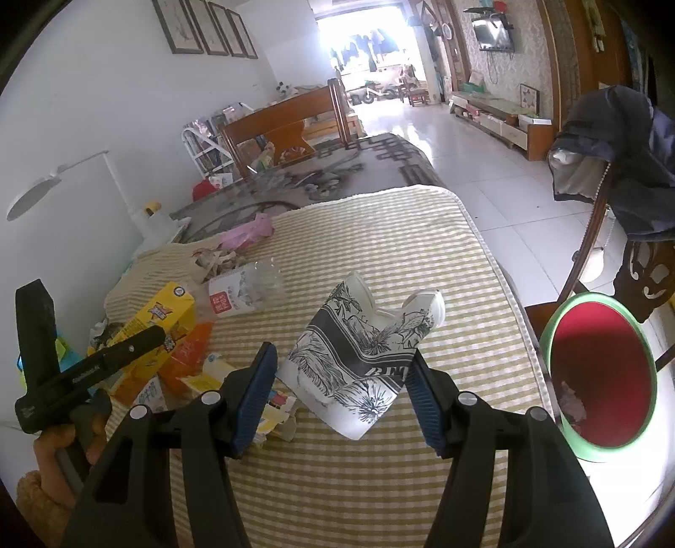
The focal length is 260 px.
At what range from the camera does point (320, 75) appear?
2747 millimetres

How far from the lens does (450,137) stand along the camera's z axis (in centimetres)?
242.6

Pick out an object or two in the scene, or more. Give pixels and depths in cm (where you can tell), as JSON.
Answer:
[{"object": "crushed cup", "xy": [363, 354], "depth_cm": 10.9}, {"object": "red bin", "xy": [599, 371]}, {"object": "striped cloth", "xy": [380, 236], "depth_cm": 35.7}]

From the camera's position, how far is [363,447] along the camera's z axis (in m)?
0.184

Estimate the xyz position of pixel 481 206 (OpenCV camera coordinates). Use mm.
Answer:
(970, -527, 1508)

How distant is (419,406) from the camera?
8.7 cm

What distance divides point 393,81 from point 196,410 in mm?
5732

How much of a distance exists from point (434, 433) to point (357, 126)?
7.190 ft

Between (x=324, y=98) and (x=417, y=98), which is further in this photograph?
(x=417, y=98)

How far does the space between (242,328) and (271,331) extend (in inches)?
1.82

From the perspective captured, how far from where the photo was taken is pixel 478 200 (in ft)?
5.113

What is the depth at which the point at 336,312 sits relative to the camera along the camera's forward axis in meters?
0.118

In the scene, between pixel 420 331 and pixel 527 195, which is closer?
pixel 420 331

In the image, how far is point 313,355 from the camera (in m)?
0.110

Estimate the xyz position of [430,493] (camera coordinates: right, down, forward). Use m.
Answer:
(0.071, 0.159, 0.140)

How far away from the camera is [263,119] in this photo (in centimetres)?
69.2

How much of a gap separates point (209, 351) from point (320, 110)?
2.427ft

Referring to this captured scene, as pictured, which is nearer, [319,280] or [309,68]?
[319,280]
